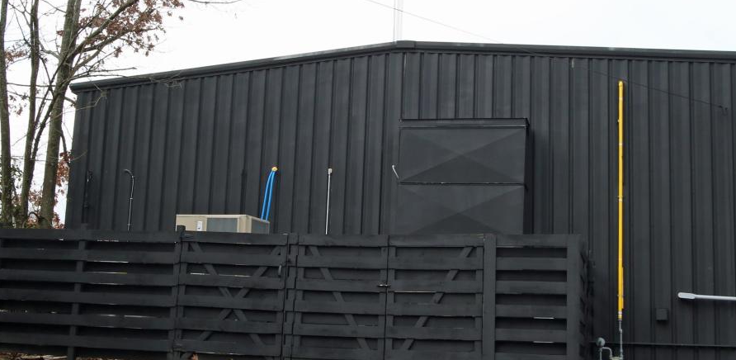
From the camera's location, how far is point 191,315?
965 cm

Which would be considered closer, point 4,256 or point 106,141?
point 4,256

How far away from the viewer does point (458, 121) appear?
1141cm

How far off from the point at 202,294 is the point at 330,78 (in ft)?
15.1

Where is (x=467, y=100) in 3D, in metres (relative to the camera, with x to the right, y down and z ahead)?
(1.53, -1.22, 12.21)

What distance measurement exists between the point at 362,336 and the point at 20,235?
4.69 metres

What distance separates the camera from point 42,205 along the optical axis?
14.4 metres

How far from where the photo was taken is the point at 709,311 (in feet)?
36.3

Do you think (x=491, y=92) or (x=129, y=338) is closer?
(x=129, y=338)

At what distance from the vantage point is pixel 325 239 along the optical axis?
9442 millimetres

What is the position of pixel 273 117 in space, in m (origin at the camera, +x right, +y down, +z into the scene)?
(-1.55, -1.02, 13.02)

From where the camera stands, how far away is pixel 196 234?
32.0ft

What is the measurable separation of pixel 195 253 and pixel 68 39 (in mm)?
5753

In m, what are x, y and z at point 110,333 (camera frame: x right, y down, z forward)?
(-3.23, 1.93, 9.85)

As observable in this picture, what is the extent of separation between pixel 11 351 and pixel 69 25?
20.4 feet

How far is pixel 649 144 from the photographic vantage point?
38.2 ft

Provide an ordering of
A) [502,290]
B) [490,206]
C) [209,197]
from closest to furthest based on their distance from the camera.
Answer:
[502,290], [490,206], [209,197]

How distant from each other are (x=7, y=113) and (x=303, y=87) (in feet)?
16.2

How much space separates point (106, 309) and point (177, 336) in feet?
3.43

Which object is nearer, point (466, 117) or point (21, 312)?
point (21, 312)

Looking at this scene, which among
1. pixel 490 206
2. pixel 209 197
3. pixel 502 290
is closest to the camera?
pixel 502 290

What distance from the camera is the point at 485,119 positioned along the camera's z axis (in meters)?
11.4

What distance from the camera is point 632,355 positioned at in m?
11.1
